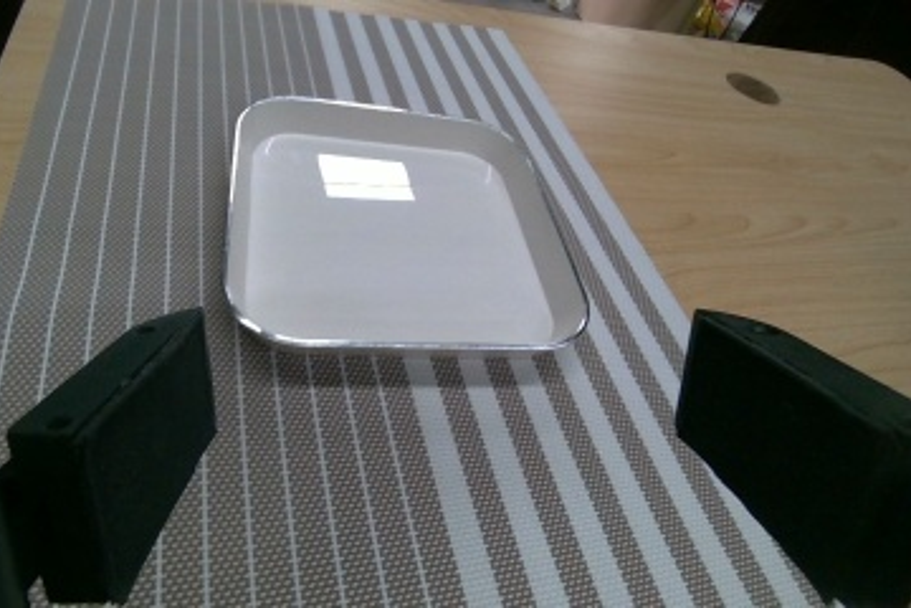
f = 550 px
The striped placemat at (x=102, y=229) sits 22.6 cm from the camera.
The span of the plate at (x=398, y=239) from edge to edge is 15.6 cm.
